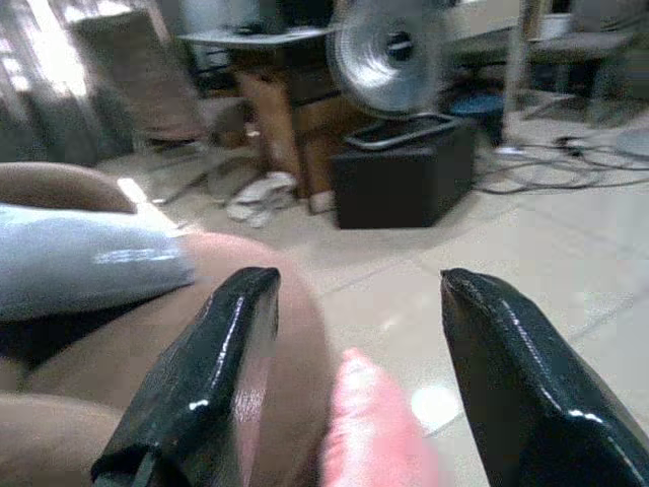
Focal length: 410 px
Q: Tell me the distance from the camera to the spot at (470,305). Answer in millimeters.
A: From the lens, the spot at (470,305) is about 82 mm away.
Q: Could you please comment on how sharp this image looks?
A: The image is rather blurry and grainy, with little fine detail.
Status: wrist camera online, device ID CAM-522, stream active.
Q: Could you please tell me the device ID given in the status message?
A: The device ID is CAM-522.
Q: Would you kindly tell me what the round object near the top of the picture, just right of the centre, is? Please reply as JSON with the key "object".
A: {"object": "fan"}
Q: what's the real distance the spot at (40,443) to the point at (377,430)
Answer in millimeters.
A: The estimated distance from the point at (377,430) to the spot at (40,443) is 362 mm.
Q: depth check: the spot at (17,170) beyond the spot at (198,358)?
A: yes
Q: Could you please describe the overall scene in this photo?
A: The photo shows an indoor room with a shiny, light-coloured tiled floor, seen between two dark gripper fingers. Rounded brown shapes, a silvery-grey item and something pink are close to the camera on the left and in the lower middle. Further back there are chairs, a desk, a fan by a dark box, and some cables lying on the floor.
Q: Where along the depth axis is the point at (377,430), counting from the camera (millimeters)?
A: Seen from the camera, the point at (377,430) lies at a depth of 528 mm.
